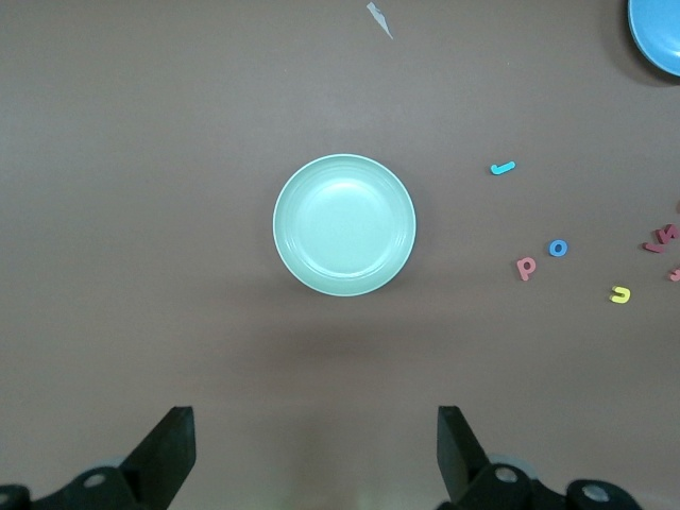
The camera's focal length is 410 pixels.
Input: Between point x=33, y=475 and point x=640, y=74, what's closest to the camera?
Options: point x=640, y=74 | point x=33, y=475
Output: point x=640, y=74
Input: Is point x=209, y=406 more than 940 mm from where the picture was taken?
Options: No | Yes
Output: No
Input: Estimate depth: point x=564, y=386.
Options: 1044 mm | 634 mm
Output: 634 mm
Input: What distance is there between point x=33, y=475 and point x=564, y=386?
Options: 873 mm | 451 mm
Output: 873 mm
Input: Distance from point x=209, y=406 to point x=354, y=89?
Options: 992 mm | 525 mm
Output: 525 mm
